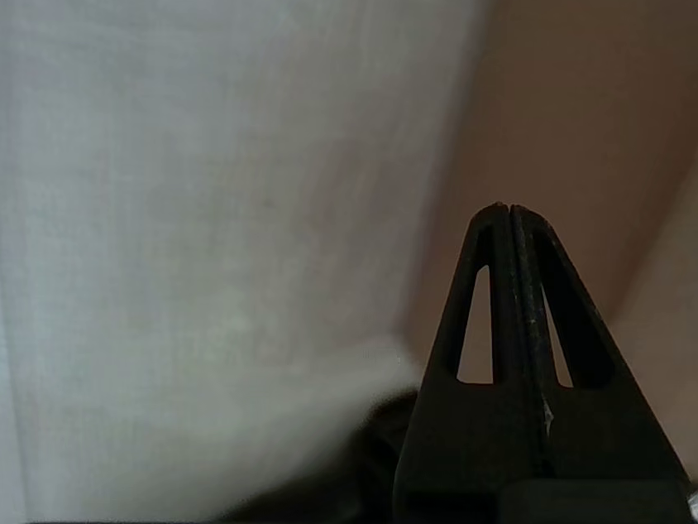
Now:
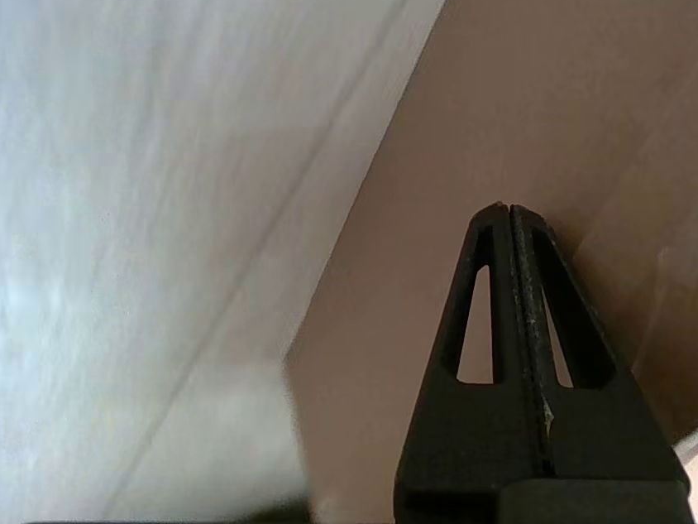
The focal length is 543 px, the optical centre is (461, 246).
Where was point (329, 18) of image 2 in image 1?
out of view
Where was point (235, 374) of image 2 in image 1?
[115, 362]
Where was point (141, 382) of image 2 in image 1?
out of view
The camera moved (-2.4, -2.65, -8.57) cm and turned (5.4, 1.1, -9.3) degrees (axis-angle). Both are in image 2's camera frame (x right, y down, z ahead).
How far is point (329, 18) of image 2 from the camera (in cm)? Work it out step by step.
Match in image 1: out of view, so can't triangulate
Estimated depth ≈ 15.6 cm
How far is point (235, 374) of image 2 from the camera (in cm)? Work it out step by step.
Match in image 1: (115, 362)
Lens distortion: small
Corrected for the turn = (115, 362) rotated by (-5.4, -1.1, 9.3) degrees = (74, 357)
Parallax in x = 74 - 235 = -161 px
Pixels from centre = 74 - 461 = -387 px
Depth = (focal length · move right - pixels from centre · move ahead) / parallax = (543 · (-2.4) - (-387) · (-8.57)) / (-161) = (-1303.2 - 3316.59) / (-161) = -4619.79 / (-161) = 28.7 cm
